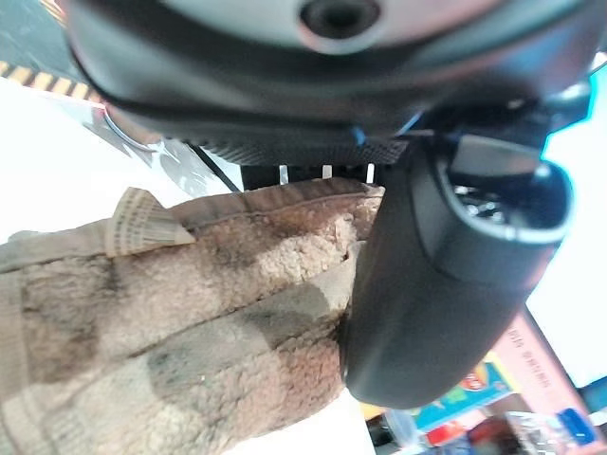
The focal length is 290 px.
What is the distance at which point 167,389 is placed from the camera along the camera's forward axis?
3.24 inches

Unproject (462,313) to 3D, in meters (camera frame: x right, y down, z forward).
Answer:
(0.034, 0.017, 0.067)

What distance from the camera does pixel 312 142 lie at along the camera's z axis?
66mm

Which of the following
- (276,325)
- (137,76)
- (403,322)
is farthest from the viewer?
(276,325)

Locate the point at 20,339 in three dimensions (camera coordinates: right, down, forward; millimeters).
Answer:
(-76, 26, 74)

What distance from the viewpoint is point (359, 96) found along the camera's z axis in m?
0.05

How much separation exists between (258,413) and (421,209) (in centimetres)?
8.7

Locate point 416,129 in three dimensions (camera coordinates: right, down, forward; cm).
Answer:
(2.1, -2.3, 6.1)

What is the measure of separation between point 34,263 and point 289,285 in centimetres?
7.3

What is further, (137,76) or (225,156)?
(225,156)

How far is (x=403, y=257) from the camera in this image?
0.07 meters

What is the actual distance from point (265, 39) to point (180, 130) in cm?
2.8

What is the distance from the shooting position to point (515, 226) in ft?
0.18

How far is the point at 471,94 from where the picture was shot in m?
0.05

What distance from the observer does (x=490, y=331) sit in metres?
0.07

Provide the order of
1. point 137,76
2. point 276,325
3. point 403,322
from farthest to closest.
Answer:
point 276,325 > point 403,322 > point 137,76

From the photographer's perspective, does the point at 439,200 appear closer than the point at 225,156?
Yes

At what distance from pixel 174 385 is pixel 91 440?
0.02m

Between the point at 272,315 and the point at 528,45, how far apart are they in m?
0.09

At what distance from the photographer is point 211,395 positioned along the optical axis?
3.35 inches

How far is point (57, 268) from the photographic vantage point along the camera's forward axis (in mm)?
83

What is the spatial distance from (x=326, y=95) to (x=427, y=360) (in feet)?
0.23

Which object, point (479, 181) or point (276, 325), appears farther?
point (276, 325)
